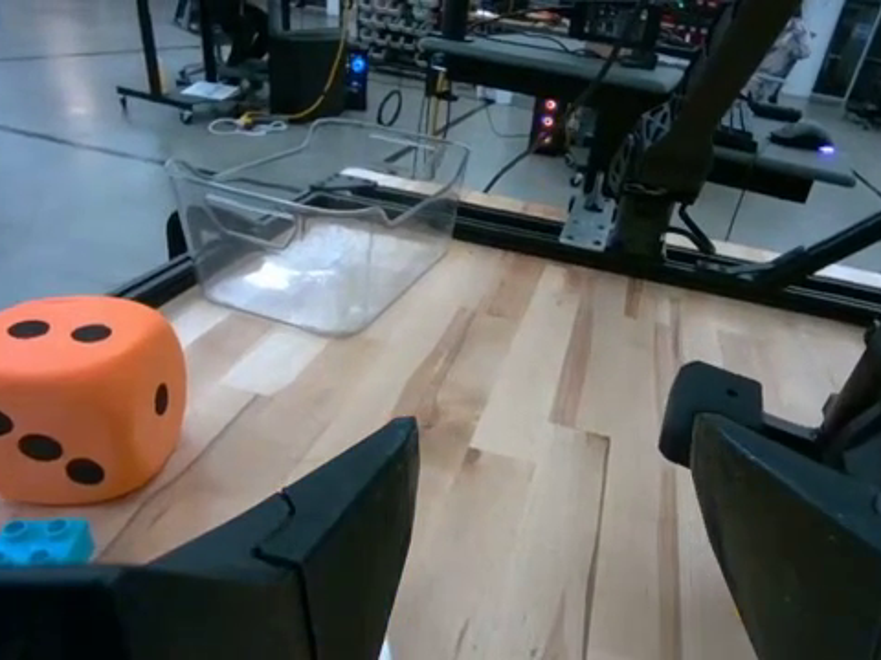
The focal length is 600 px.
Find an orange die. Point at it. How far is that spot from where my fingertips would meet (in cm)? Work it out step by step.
Where the fingertips would meet: pixel (561, 439), depth ≈ 11.0 cm
Orange die: pixel (63, 384), depth ≈ 26.3 cm
Forward = object depth - fingertip depth = 26.3 - 11.0 = 15.3 cm
Right of the fingertips ≈ -20.8 cm
Down from the fingertips ≈ 0.3 cm
Total distance = √(forward² + right² + down²) = √(15.3² + (-20.8)² + 0.3²) = 25.8 cm
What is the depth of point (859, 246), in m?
0.569
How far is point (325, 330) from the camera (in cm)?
46.0
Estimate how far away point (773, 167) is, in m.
0.948
